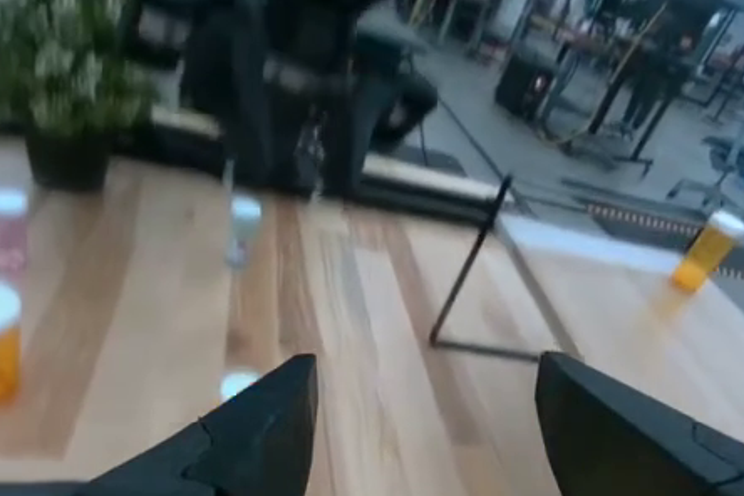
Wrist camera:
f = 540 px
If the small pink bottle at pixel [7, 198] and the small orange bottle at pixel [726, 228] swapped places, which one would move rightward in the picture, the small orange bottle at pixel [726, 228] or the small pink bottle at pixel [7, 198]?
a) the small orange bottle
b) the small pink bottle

b

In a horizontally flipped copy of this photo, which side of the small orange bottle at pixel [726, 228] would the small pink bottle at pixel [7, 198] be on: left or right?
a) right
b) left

a

